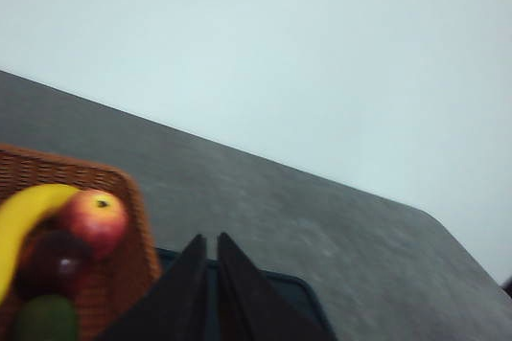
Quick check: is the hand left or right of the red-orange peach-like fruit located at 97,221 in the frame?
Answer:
Right
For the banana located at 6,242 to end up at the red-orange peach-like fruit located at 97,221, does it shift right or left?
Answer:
Right
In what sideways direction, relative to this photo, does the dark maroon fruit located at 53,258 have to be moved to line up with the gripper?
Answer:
Right
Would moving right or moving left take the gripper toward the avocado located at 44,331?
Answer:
Left
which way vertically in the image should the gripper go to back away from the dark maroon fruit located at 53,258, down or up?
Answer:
Up
